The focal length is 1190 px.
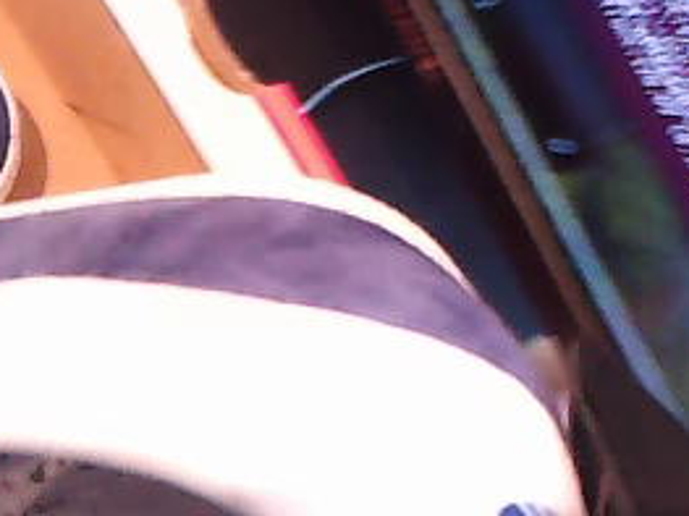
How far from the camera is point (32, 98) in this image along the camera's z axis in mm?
374

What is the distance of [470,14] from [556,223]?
57 mm

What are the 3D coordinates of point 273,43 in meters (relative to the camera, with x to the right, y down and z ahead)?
(-0.018, -0.053, 0.292)

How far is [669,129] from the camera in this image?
0.259m

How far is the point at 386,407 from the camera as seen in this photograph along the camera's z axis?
81 millimetres

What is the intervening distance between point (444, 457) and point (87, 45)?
284 millimetres

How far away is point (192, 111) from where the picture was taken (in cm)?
30.4

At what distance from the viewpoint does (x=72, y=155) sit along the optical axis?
37.3 centimetres

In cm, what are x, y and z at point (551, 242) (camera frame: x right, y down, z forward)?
(5.2, -0.4, 29.7)

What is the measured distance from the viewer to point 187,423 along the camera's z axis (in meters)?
0.081

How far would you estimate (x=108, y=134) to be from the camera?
36.4 cm

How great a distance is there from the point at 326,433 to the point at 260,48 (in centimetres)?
22.0

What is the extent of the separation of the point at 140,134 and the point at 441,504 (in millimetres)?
277

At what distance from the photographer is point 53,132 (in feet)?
1.226

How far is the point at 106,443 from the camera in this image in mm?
82

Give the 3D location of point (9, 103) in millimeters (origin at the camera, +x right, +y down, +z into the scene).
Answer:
(-90, -42, 333)
